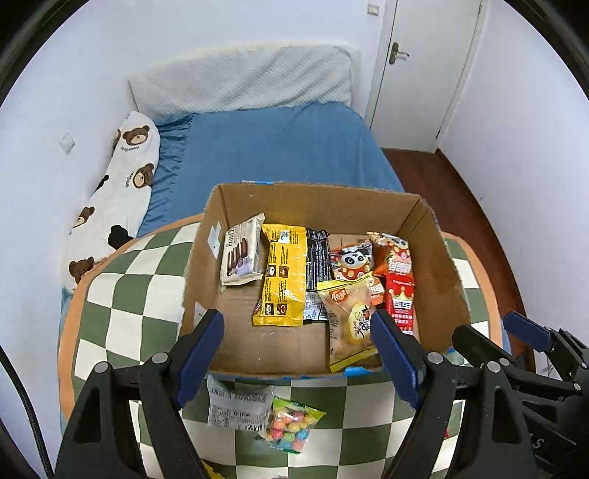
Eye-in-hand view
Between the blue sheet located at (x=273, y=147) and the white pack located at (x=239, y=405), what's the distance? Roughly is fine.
1.05 meters

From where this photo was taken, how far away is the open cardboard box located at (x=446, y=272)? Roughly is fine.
0.27 meters

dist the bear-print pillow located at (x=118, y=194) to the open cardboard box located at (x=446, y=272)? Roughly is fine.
1.16 meters

